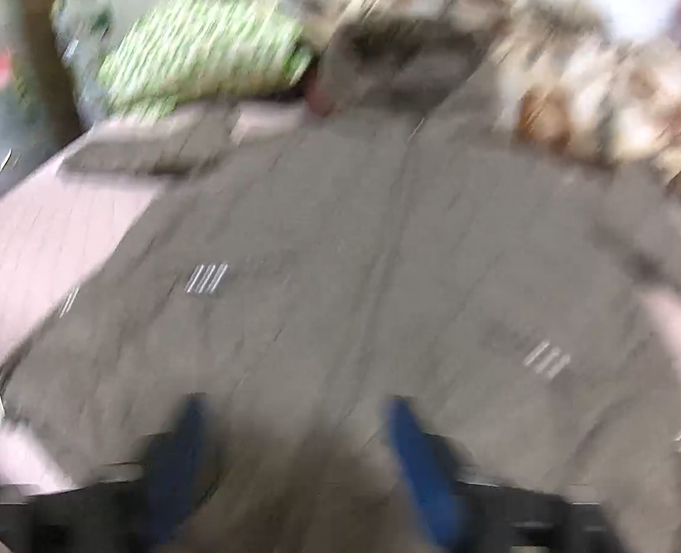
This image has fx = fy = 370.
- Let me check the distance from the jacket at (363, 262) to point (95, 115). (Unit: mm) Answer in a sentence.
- It's about 1092mm.
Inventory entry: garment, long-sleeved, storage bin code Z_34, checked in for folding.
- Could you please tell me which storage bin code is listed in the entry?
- Bin code Z_34
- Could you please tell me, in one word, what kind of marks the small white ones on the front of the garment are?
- Lines
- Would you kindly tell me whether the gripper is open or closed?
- The gripper is open.
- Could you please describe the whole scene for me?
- A grey-brown jacket is spread out on a pale pink surface, with the two blue-tipped fingers of a gripper in front of it. Behind it are a green and white patterned item and some cream and brown fabric. The image is quite blurry.
